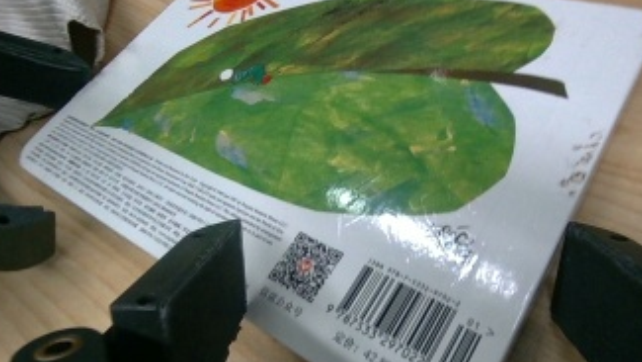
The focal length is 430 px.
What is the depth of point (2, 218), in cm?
11.9
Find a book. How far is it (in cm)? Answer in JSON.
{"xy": [384, 123], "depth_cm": 10.9}
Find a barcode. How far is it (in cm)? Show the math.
Location: (384, 303)
Edge pixels: (350, 288), (442, 336)
Size in the image = sqrt((442 - 350)**2 + (336 - 288)**2) = 104 px
Real size ~ 2.1 cm
Distance = focal length * real size / size in the image = 430 * 2.1 / 104 = 8.7 cm
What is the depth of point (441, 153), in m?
0.100
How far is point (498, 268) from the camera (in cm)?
8.5
